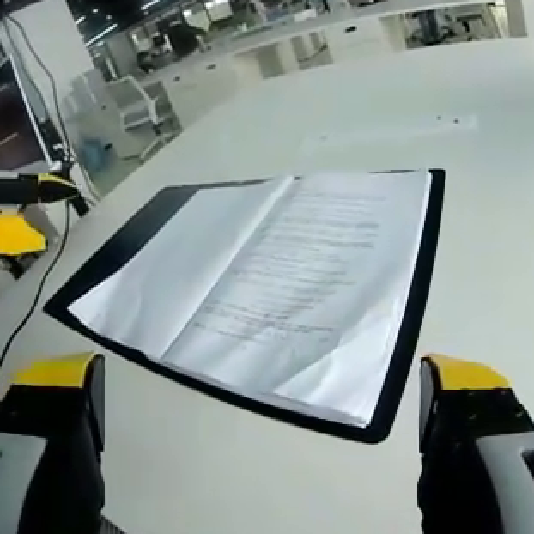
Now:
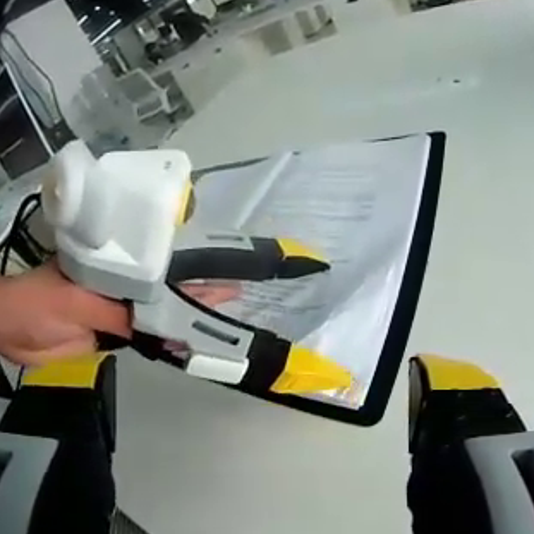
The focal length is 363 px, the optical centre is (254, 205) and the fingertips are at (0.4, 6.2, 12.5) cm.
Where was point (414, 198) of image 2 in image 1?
[416, 230]
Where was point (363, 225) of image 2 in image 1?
[367, 252]
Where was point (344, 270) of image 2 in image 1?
[349, 294]
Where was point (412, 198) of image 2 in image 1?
[415, 230]
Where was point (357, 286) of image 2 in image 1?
[362, 311]
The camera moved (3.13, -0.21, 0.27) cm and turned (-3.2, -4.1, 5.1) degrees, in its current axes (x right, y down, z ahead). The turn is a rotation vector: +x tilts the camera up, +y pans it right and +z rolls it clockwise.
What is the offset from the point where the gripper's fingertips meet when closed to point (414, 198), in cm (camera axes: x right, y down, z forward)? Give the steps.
Same point in image 1: (416, 230)
Lens distortion: large, but it mostly cancels out here
With the camera's turn undone = (416, 230) rotated by (3.2, 4.1, -5.1) degrees = (449, 194)
Parallax in x = 449 − 414 = 35 px
Pixels from centre = 449 − 254 = 195 px
Depth = (focal length × move right − pixels from centre × move ahead) ÷ parallax = (363 × 3.13 − 195 × 0.27) ÷ 35 = (1136.19 − 52.65) ÷ 35 = 1083.54 ÷ 35 = 31.0 cm
Right of the camera ≈ 14.7 cm
Down from the camera ≈ -0.6 cm
Offset = (right, down, depth) − fingertips = (14.7, -0.6, 31.0) − (0.4, 6.2, 12.5) = (14.3, -6.8, 18.5) cm
Between the fingers? no
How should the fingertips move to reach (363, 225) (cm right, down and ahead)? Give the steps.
Same point in image 1: (367, 252)
Lens distortion: small
With the camera's turn undone = (367, 252) rotated by (3.2, 4.1, -5.1) degrees = (398, 221)
Parallax in x = 398 − 363 = 35 px
Pixels from centre = 398 − 254 = 144 px
Depth = (focal length × move right − pixels from centre × move ahead) ÷ parallax = (363 × 3.13 − 144 × 0.27) ÷ 35 = (1136.19 − 38.88) ÷ 35 = 1097.31 ÷ 35 = 31.4 cm
Right of the camera ≈ 9.7 cm
Down from the camera ≈ 1.8 cm
Offset = (right, down, depth) − fingertips = (9.7, 1.8, 31.4) − (0.4, 6.2, 12.5) = (9.3, -4.4, 18.9) cm
Between the fingers? no
